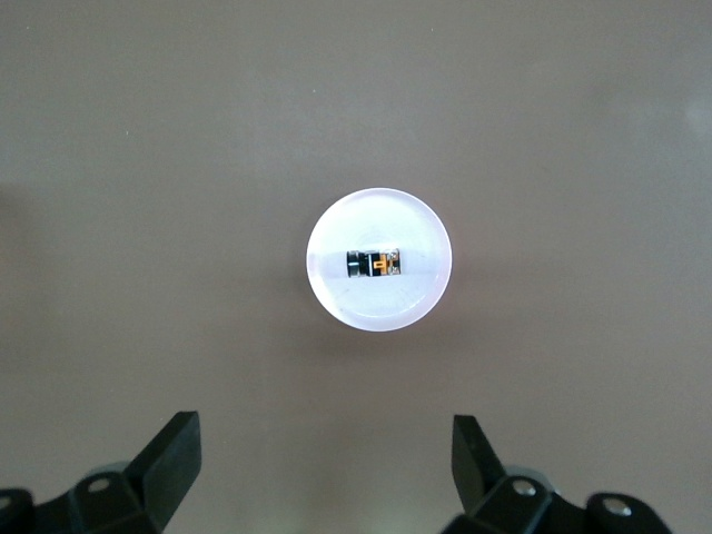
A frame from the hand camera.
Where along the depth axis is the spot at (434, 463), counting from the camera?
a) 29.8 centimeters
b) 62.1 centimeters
b
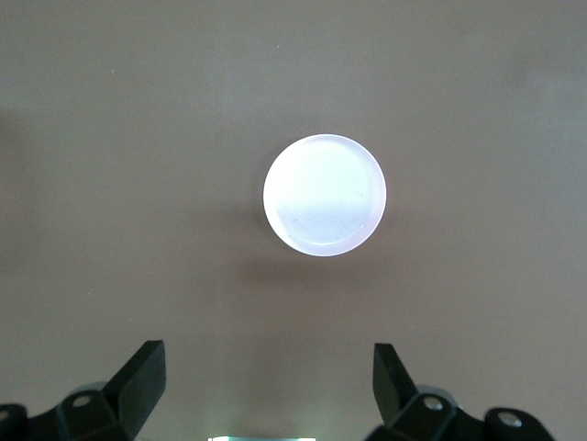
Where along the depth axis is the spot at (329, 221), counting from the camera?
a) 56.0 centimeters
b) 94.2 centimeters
a
